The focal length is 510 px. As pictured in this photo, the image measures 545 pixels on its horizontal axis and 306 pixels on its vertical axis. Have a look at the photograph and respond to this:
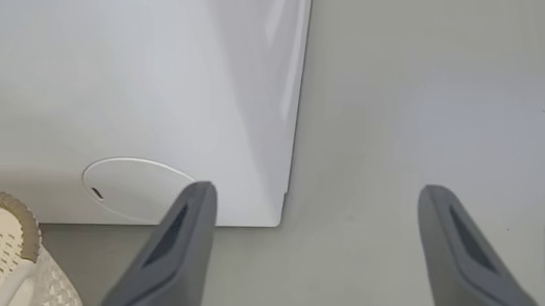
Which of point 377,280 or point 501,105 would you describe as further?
point 501,105

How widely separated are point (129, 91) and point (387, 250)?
0.264 m

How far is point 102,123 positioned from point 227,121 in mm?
92

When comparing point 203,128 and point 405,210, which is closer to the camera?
point 203,128

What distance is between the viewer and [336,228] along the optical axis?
48.2cm

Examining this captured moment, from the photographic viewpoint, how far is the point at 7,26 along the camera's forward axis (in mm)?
302

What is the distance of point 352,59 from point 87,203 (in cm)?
33.8

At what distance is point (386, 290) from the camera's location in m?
0.438

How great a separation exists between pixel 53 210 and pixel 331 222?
261 mm

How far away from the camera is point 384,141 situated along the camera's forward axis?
1.746ft

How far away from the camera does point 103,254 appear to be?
511 millimetres

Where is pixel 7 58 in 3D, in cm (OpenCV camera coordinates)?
(-16.6, -5.9, 32.5)

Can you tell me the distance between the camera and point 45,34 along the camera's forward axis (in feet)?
0.999

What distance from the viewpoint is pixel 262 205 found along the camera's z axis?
446mm

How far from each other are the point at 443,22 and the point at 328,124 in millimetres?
215

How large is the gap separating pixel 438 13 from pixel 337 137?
0.237 meters

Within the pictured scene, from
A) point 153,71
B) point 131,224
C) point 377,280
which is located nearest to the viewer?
point 153,71

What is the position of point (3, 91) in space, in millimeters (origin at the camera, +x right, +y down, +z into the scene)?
(-182, -42, 354)

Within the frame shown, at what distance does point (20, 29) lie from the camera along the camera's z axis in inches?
11.95

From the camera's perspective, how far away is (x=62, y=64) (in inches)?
12.77

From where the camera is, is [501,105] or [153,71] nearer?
[153,71]

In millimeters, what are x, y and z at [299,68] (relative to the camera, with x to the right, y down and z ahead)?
(32, -97, 581)

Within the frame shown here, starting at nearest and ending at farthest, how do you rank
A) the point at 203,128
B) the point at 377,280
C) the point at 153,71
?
the point at 153,71
the point at 203,128
the point at 377,280
